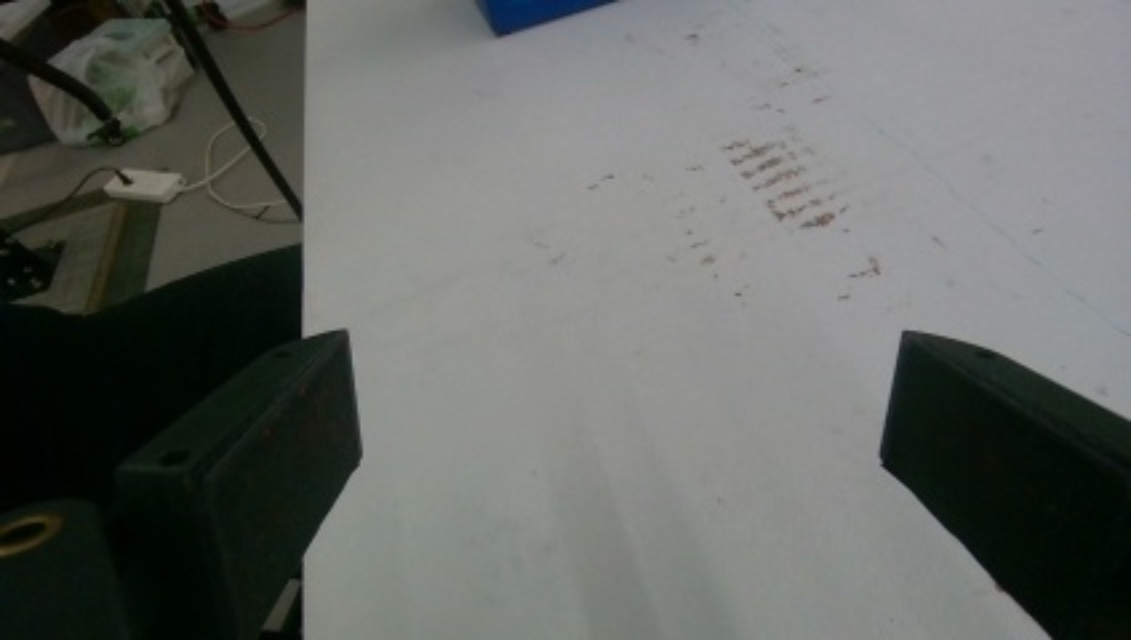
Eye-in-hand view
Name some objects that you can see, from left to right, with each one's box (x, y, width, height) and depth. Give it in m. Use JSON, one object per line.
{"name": "white plastic bag", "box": [29, 19, 163, 128], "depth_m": 1.749}
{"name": "white power strip", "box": [104, 171, 80, 32], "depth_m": 1.530}

